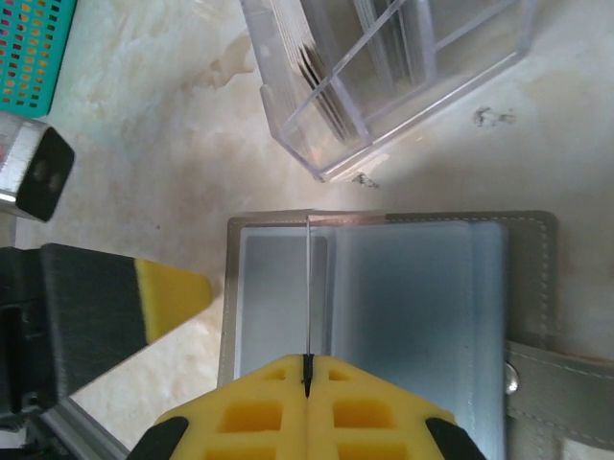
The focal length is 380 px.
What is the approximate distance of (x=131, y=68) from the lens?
12.77 inches

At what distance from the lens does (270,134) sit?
0.671 ft

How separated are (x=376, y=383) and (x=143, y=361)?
260mm

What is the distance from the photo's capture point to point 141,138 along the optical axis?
305 mm

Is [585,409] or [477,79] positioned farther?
[477,79]

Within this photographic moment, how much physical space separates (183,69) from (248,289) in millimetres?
174

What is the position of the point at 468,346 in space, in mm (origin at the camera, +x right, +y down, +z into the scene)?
(51, 36, 119)

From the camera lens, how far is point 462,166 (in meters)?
0.136

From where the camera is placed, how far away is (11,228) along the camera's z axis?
589 millimetres

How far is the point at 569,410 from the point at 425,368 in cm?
4.0

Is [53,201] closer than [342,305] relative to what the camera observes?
No

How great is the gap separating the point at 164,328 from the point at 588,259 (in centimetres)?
15.2

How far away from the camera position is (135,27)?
0.324 metres

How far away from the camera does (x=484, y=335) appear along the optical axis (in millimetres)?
116

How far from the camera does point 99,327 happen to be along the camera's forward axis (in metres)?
0.145

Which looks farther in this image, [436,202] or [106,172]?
[106,172]

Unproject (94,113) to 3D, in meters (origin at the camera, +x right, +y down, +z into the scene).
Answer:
(-0.214, -0.122, 0.377)

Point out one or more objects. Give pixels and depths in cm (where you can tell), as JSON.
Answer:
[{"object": "credit card", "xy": [307, 288], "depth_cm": 16.1}, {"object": "open card holder", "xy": [413, 288], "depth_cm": 13.3}, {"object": "clear tray", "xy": [403, 106]}]
